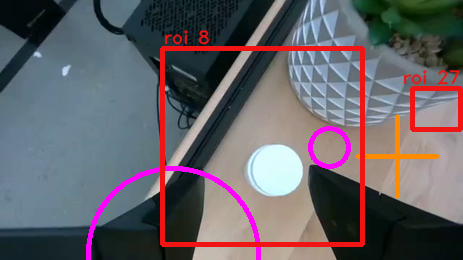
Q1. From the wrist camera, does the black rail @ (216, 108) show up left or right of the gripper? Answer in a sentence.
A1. I'd say left.

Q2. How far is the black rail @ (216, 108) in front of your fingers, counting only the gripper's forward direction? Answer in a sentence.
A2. That'd be 11.5 cm.

